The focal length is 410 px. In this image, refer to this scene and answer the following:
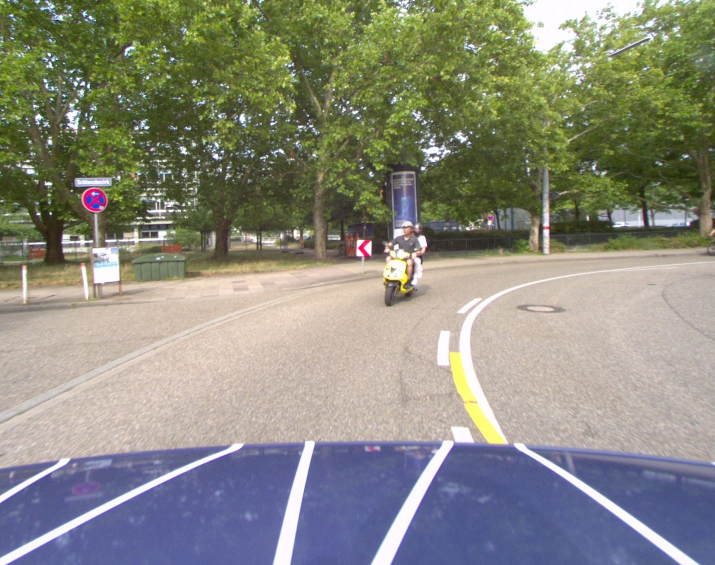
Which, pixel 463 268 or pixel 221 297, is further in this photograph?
pixel 463 268

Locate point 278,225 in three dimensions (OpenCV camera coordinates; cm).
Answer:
(-846, -595, 4150)

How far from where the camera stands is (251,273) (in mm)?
14705

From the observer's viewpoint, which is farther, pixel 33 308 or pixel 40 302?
pixel 40 302

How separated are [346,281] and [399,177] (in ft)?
23.3

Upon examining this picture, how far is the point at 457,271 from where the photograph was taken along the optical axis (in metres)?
16.0

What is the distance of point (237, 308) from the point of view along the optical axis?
8.78 meters

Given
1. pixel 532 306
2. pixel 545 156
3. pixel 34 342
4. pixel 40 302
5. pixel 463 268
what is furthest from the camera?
pixel 545 156

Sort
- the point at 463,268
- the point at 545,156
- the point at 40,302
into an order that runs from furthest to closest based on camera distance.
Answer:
1. the point at 545,156
2. the point at 463,268
3. the point at 40,302

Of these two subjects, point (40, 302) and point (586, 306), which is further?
point (40, 302)

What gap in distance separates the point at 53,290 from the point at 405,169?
13.9 metres

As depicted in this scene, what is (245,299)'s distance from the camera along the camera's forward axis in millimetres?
10076

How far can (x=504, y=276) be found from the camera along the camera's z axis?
14.2 metres

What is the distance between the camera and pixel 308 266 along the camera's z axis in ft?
56.8

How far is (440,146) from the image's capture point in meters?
21.8

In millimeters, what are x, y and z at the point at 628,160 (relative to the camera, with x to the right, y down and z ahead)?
(19193, -8903, 31120)

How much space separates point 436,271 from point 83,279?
509 inches

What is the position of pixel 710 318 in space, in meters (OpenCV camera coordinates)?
(5.89, 0.55, 7.78)

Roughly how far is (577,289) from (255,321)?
832 cm

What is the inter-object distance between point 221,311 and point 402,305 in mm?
3897

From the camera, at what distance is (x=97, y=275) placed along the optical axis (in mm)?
14703

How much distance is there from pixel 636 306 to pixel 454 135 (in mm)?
14656

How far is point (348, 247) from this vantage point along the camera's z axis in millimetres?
23279
